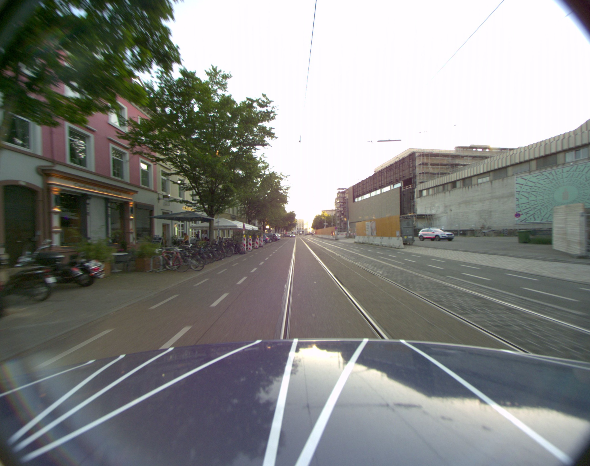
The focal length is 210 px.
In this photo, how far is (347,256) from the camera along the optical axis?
14.0m

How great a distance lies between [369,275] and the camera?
25.7 feet

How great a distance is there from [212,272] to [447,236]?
84.0ft

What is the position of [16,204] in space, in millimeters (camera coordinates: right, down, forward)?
(-10897, -1193, 8080)

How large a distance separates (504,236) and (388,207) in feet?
105

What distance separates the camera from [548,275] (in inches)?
297

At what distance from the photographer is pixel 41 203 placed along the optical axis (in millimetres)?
8672

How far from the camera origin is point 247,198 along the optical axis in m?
27.2

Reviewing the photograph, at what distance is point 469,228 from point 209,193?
4096 centimetres

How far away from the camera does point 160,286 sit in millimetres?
7074

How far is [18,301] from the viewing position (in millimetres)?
4648

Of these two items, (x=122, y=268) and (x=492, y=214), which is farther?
(x=492, y=214)

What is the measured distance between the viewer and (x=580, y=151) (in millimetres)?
22834

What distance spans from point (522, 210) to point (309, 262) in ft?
111

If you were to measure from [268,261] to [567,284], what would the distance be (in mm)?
11689

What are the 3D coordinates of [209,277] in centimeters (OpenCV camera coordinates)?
(-359, 173, 862)

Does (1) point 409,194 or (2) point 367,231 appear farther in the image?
(1) point 409,194

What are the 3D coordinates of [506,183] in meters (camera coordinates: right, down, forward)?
(30.03, -7.36, 29.56)

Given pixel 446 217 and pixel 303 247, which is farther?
pixel 446 217

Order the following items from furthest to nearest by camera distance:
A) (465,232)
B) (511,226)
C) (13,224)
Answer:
(465,232) > (511,226) > (13,224)

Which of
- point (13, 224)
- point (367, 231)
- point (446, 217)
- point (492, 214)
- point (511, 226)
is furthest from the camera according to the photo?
point (446, 217)

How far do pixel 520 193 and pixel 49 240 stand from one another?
45.5 meters

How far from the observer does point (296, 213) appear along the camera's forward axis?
58108 mm
